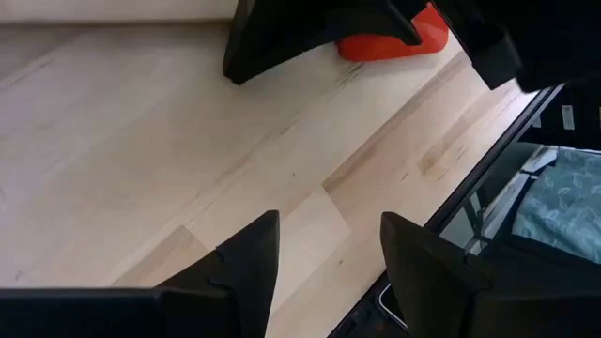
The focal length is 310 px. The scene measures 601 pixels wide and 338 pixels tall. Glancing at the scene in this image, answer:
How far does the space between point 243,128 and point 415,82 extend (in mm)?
125

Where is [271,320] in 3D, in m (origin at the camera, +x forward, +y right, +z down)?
(0.188, -0.019, 0.092)

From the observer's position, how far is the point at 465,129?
0.801ft

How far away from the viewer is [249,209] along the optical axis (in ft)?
0.539

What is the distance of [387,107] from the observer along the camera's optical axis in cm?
19.7

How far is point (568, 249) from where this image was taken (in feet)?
5.779

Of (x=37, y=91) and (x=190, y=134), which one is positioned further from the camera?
(x=190, y=134)

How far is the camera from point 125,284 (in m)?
0.141

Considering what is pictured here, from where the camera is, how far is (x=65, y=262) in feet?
0.416

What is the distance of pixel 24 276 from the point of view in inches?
4.76

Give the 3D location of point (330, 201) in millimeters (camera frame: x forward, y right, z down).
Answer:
(190, 17, 18)

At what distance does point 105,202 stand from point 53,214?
1.8 centimetres

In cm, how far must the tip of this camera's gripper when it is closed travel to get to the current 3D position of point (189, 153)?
7.6

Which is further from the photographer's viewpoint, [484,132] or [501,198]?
[501,198]

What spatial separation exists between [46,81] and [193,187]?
69 millimetres

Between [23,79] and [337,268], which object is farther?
[337,268]

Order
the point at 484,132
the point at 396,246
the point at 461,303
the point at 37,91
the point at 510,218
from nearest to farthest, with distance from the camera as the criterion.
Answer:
the point at 461,303, the point at 396,246, the point at 37,91, the point at 484,132, the point at 510,218

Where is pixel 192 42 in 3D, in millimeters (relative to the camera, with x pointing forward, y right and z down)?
(133, -48, -57)

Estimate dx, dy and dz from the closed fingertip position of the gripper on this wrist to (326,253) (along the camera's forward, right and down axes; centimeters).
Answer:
(8.8, 0.5, 3.4)

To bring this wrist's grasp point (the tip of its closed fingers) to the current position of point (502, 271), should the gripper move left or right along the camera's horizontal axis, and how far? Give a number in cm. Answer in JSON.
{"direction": "right", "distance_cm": 3.2}

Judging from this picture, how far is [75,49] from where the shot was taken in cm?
11.4

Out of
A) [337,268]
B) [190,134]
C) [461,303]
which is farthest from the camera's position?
[337,268]

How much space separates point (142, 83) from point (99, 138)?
0.029 meters

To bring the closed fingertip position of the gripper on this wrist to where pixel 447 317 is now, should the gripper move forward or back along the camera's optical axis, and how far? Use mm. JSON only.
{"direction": "back", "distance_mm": 44}

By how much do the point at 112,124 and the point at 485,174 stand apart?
0.285 metres

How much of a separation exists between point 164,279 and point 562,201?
92.62 inches

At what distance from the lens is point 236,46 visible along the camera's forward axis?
0.127 m
